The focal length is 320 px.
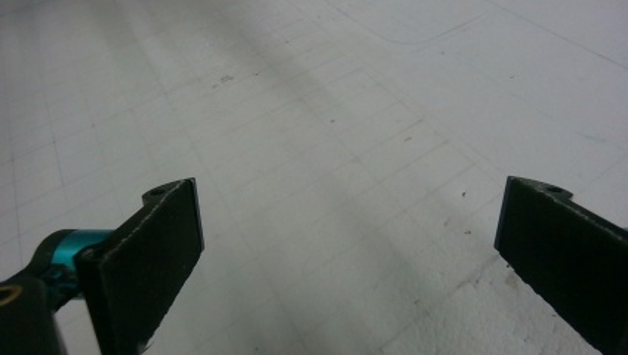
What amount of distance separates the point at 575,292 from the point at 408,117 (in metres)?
0.131

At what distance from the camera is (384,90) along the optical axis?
0.199 meters

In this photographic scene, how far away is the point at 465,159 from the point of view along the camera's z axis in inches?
6.55

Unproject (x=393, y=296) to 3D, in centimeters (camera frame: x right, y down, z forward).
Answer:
(3.2, 4.9, 13.0)

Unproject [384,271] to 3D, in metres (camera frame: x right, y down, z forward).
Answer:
(0.030, 0.040, 0.136)

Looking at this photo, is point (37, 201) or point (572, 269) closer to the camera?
point (572, 269)

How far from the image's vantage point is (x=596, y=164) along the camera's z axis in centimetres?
15.9

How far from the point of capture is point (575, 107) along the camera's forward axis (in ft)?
0.596

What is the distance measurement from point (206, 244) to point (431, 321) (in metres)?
0.101

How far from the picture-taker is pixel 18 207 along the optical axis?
0.167 m

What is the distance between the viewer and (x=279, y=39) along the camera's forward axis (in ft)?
0.779

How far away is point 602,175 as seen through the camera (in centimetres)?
15.6

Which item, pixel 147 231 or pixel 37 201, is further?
pixel 37 201

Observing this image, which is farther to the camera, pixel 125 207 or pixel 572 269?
pixel 125 207

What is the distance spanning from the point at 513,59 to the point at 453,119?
0.071 metres

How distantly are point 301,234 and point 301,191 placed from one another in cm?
2.3

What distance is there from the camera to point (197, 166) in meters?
0.175

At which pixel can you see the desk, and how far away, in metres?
[333,111], 0.192 metres
